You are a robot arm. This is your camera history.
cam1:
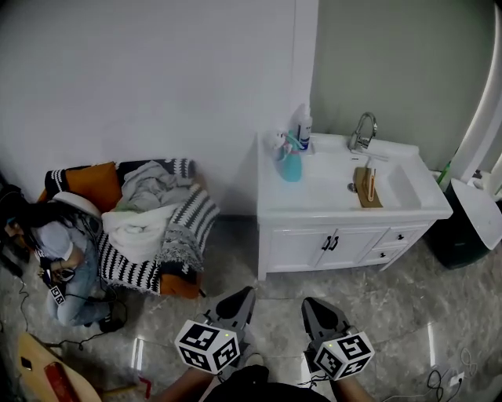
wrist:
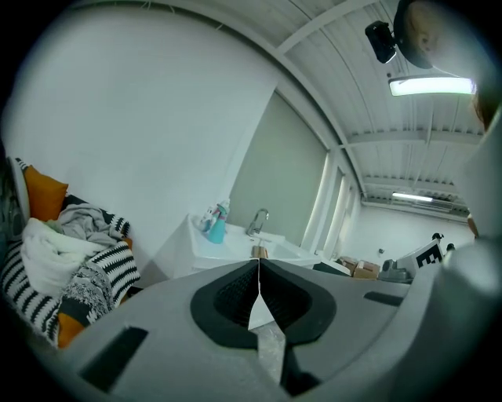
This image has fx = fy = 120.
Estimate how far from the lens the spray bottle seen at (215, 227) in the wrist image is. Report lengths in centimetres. It's 61 cm away.
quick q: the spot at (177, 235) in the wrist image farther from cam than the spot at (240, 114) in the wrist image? No
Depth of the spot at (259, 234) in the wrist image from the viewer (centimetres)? Around 108 cm.
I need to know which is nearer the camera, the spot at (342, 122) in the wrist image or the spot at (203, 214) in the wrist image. Pretty sure it's the spot at (203, 214) in the wrist image.
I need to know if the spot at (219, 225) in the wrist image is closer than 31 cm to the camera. No
